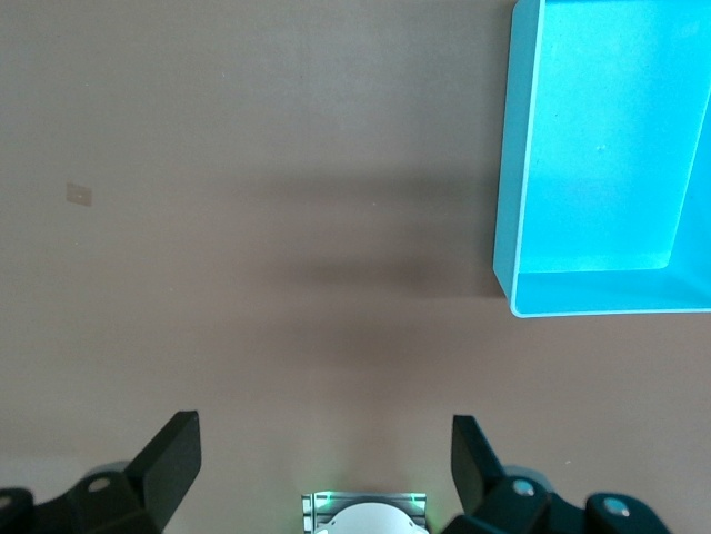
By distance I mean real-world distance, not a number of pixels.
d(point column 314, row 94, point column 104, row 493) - 44 cm.
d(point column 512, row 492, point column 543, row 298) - 42 cm.
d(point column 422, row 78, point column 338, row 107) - 10 cm.
